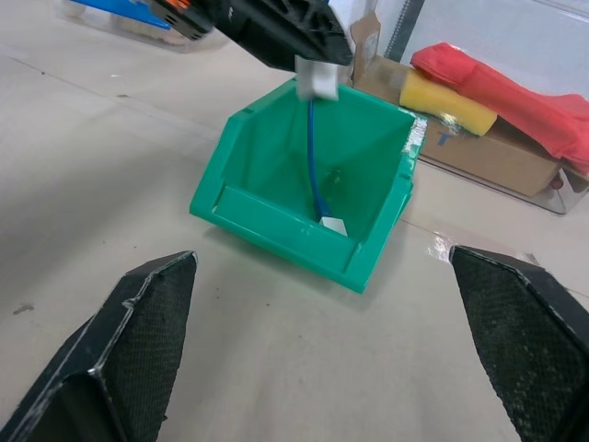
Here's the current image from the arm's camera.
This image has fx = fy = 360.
camera to the spot at (164, 317) distance pls
=> Approximately 7.9 cm
camera to the spot at (362, 342) distance pls
=> Approximately 21.5 cm
camera to the spot at (477, 203) distance pls
=> Approximately 39.1 cm
camera to the spot at (218, 181) distance pls
=> Approximately 21.6 cm
camera to the spot at (543, 327) distance pls
=> Approximately 6.5 cm
camera to the spot at (145, 239) distance pls
=> Approximately 23.6 cm
